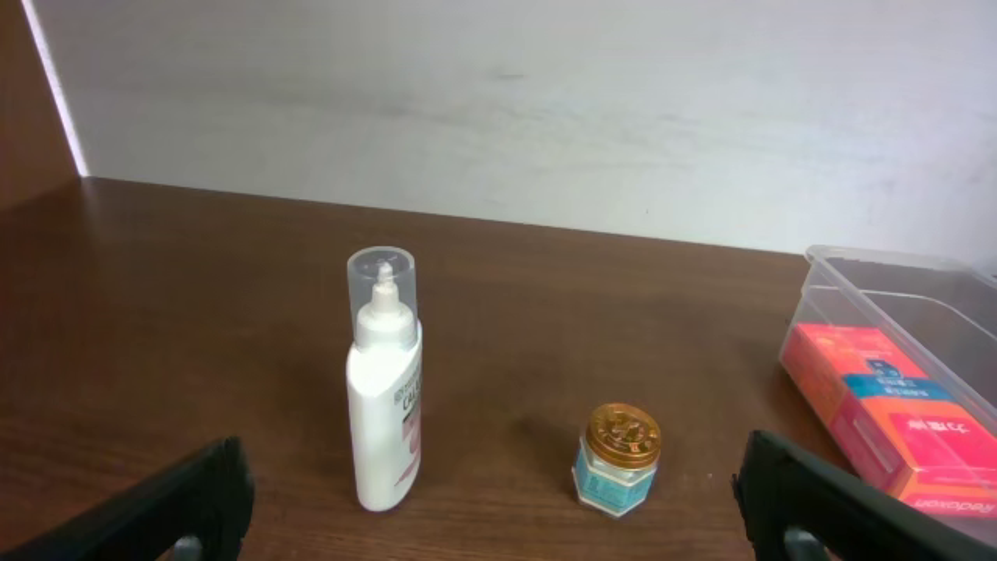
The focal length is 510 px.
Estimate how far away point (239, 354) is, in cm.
37.1
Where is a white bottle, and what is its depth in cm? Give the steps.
Position in the image: (385, 351)
Edge pixels: (347, 378), (419, 379)
Size in pixels = √((419 − 347)² + (379 − 378)²) = 72 px
Actual size ≈ 3.4 cm
Distance from the camera = focal length × actual size ÷ size in pixels = 510 × 3.4 ÷ 72 = 24.1 cm
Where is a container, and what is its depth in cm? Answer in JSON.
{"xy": [929, 329], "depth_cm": 40.5}
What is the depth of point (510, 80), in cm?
55.6
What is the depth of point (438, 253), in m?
0.54
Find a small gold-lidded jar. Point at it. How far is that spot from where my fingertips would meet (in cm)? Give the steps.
Where the fingertips would meet: at (496, 460), depth ≈ 9.5 cm
Small gold-lidded jar: at (614, 468), depth ≈ 26.3 cm
Ahead = object depth − fingertip depth = 26.3 − 9.5 = 16.8 cm
Right of the fingertips ≈ 6.0 cm
Down from the fingertips ≈ 6.4 cm
Straight-line distance = √(ahead² + right² + down²) = √(16.8² + 6.0² + 6.4²) = 19.0 cm
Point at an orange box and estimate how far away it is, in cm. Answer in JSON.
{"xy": [919, 449], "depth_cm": 28.4}
